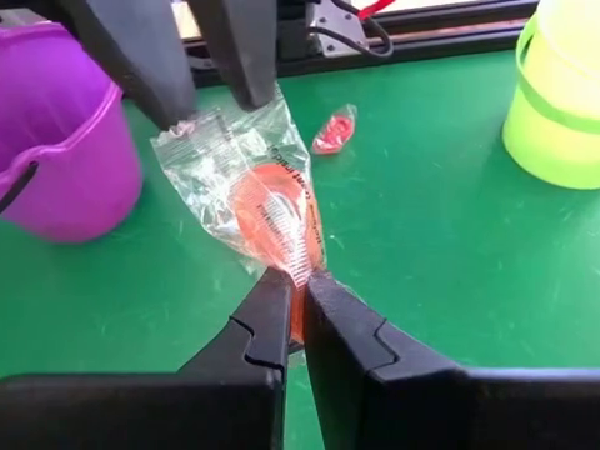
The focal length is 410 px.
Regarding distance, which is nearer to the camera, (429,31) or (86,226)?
(86,226)

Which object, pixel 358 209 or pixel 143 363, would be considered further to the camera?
pixel 358 209

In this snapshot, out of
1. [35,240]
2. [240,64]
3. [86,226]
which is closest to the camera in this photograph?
[240,64]

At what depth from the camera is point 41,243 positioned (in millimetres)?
357

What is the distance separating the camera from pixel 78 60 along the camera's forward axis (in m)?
0.321

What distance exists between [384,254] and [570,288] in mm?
140

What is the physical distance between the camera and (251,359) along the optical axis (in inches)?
2.43

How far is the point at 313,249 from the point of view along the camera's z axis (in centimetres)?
10.7

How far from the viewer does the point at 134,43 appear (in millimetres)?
106

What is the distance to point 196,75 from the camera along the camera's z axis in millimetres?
447

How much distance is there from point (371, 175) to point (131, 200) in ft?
0.728

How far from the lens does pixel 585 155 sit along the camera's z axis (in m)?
0.330

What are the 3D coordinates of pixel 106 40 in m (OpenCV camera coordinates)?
(-0.050, -0.048, 0.101)

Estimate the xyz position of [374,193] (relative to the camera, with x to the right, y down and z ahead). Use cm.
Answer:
(6.6, -2.9, 37.6)

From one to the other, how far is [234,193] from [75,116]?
13.04 inches

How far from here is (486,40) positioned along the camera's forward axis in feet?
1.510

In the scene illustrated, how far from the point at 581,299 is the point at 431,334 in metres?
0.117
